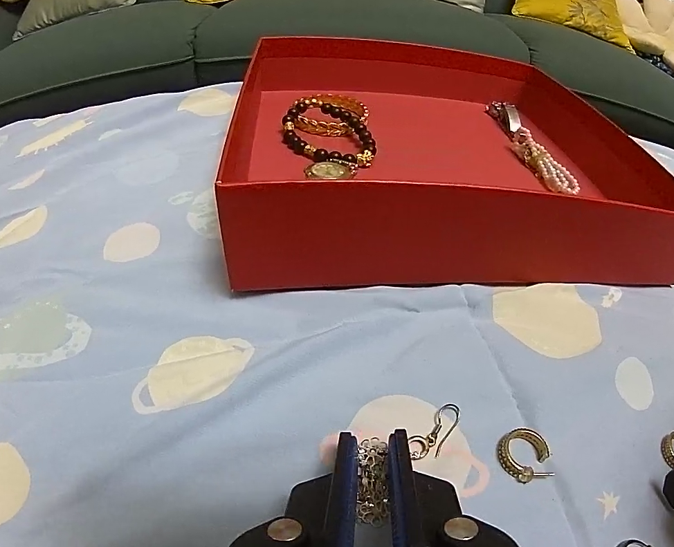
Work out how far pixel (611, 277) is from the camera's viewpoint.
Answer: 0.182 meters
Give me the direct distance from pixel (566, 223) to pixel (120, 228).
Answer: 0.205 meters
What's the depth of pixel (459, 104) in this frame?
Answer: 0.344 meters
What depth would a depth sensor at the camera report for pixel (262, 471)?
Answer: 0.115 meters
